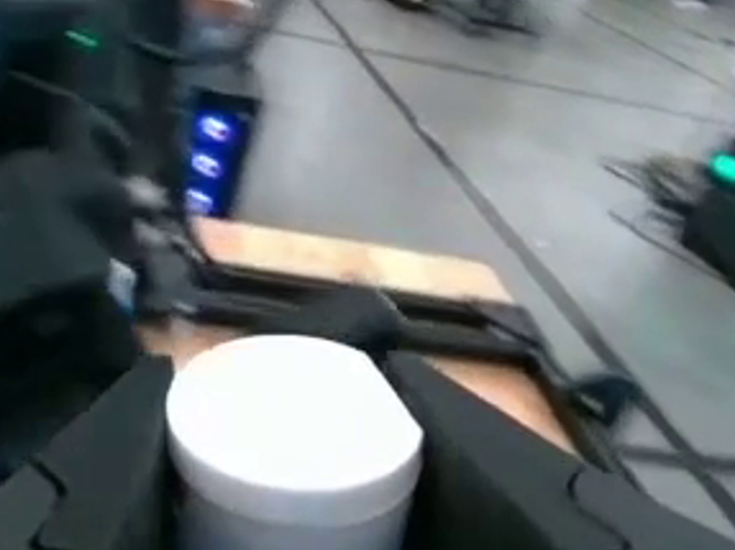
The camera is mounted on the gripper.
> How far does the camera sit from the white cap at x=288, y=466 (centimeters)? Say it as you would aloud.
Eight centimetres
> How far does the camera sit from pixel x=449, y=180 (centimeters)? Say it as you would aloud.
Three hundred sixty-eight centimetres
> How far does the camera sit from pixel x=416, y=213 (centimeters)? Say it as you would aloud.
Three hundred twenty-four centimetres
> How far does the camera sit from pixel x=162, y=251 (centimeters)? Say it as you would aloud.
Sixty-eight centimetres
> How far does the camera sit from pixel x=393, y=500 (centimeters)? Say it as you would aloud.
Nine centimetres
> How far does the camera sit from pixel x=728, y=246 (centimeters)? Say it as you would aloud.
Three hundred sixty-four centimetres
